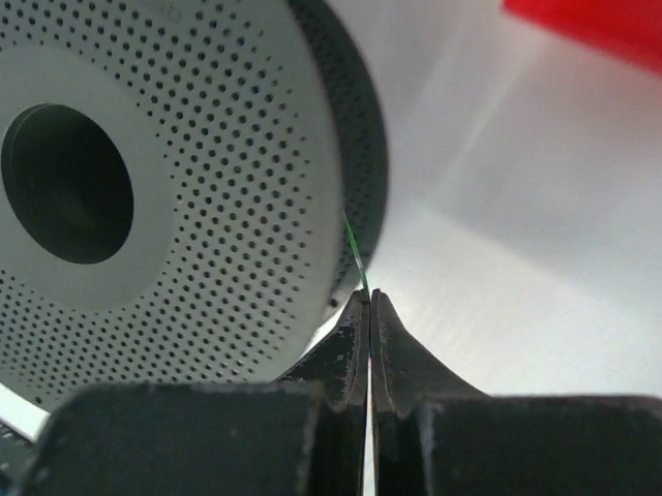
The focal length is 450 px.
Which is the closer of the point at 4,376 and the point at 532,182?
the point at 532,182

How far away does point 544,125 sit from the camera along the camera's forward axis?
0.159 meters

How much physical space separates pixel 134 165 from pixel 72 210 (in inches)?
1.90

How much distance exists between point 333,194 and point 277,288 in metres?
0.037

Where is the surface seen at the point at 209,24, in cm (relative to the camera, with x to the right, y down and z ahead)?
(-3.2, -6.0, 12.3)

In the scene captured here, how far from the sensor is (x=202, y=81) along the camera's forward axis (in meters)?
0.129

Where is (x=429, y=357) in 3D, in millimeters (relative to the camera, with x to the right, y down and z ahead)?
(20, 22, 89)

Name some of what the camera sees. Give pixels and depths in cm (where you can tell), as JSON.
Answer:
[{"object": "thin green cable", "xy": [355, 253]}, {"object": "grey spool", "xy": [140, 197], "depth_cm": 14.8}]

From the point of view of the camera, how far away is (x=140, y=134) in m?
0.141

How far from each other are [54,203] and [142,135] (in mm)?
59

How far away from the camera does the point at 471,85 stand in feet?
0.537

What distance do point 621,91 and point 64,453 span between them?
0.592ft

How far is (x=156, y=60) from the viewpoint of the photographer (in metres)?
0.131

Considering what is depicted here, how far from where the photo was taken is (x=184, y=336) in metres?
0.158

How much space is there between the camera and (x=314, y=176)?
0.409 ft

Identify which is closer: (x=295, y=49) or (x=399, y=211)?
(x=295, y=49)

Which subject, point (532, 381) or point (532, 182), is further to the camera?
point (532, 381)

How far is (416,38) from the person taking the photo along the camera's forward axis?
0.166 meters
